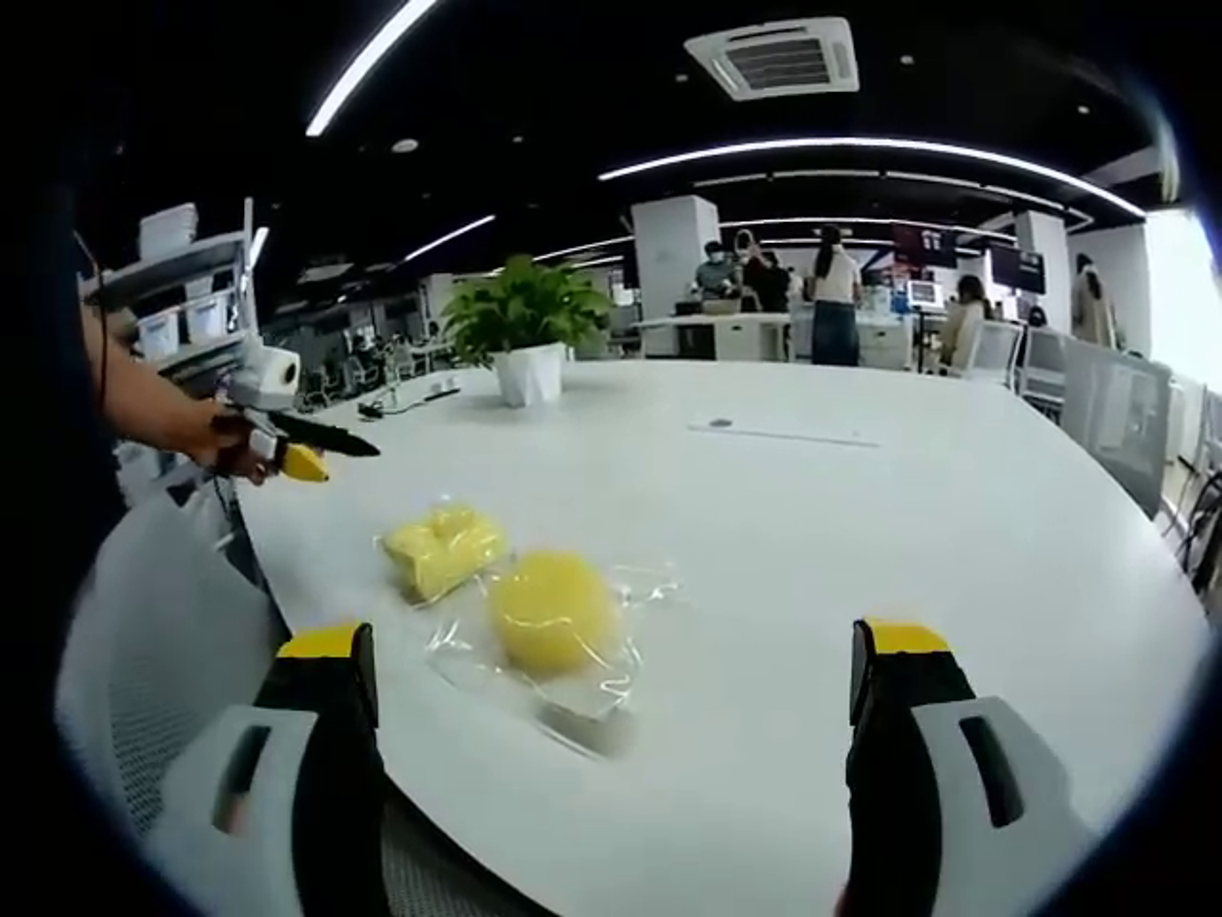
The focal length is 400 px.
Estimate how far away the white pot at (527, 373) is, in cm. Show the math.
Real size ≈ 13.5 cm
Opposite edges: (499, 382), (559, 371)
Apparent size = sqrt((559 - 499)^2 + (382 - 371)^2) = 61 px
Distance = focal length * real size / apparent size = 400 * 13.5 / 61 = 88.5 cm
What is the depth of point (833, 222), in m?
4.669
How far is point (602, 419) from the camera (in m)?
0.728
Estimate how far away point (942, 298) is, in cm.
225.3
